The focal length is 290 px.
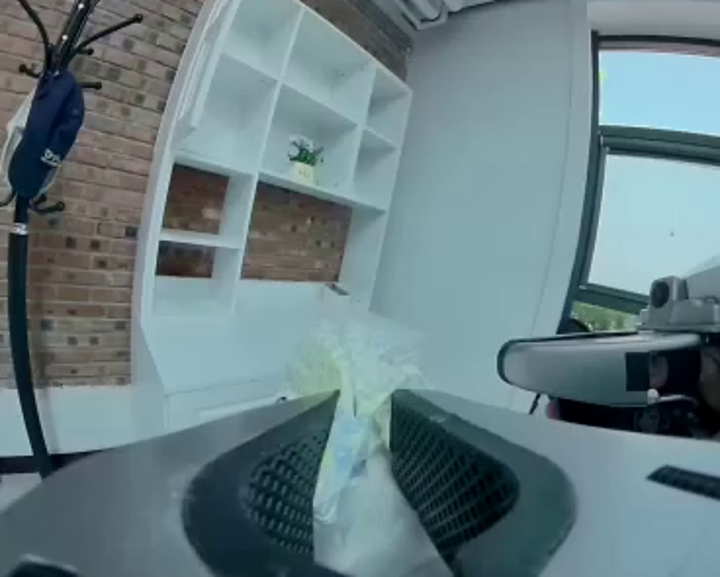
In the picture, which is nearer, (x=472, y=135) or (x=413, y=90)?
(x=472, y=135)

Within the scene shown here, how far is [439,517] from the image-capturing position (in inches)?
3.39

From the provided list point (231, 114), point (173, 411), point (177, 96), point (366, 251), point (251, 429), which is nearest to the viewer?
point (251, 429)

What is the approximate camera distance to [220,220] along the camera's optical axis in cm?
114.3

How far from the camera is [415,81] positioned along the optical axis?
155.3 centimetres

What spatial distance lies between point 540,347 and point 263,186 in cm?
130.8

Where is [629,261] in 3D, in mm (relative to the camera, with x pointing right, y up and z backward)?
(1349, 101, -1154)

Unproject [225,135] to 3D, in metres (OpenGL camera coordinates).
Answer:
(-0.521, 0.571, -0.985)

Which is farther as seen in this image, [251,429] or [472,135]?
[472,135]

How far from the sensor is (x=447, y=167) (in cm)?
145.2

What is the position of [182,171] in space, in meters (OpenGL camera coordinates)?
(-0.677, 0.428, -0.973)

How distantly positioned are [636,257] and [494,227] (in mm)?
774

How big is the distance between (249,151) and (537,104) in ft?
4.469

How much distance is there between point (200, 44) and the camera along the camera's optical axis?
0.616 metres

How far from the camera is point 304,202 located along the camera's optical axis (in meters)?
1.418

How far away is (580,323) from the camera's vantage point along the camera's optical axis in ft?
4.131

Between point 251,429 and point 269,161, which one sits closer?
point 251,429

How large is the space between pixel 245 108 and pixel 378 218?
2.582 ft

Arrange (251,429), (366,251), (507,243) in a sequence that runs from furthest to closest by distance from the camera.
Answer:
(366,251)
(507,243)
(251,429)

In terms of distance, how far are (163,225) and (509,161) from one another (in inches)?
61.19

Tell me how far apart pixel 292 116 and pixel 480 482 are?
137.1 centimetres

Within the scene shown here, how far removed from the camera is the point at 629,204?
1.130 m

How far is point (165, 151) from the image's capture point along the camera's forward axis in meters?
0.682
